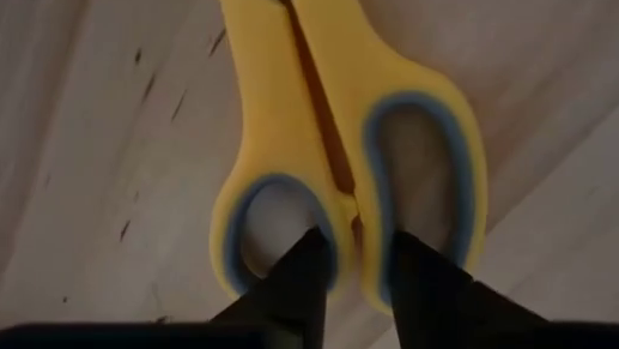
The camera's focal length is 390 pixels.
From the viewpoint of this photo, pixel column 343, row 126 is 0.085 m away.
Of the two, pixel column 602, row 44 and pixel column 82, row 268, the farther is pixel column 82, row 268.
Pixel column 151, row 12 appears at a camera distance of 0.074 m.
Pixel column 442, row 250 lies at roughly 0.097 m from the camera.
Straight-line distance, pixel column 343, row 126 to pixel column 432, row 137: 0.021 m.
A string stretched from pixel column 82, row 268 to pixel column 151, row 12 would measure 0.066 m.
